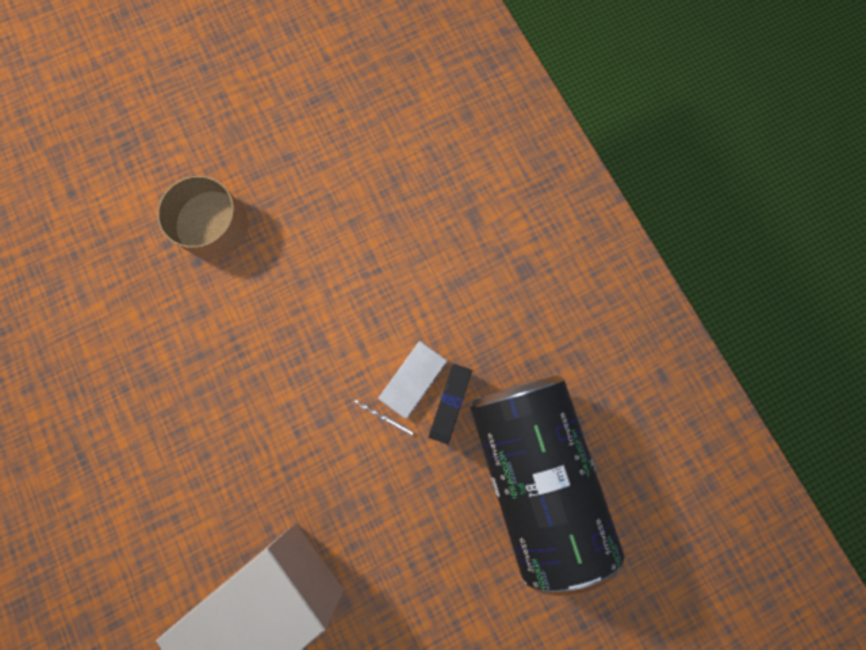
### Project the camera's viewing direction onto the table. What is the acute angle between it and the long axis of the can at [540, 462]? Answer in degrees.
17

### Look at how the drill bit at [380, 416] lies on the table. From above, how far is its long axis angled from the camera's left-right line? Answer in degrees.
28

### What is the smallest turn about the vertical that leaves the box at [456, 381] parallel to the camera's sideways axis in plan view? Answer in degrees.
71

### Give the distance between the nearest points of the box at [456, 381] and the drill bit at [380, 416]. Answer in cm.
1

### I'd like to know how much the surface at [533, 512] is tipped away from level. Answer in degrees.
31

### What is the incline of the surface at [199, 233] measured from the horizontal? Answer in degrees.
0

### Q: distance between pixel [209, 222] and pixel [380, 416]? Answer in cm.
20

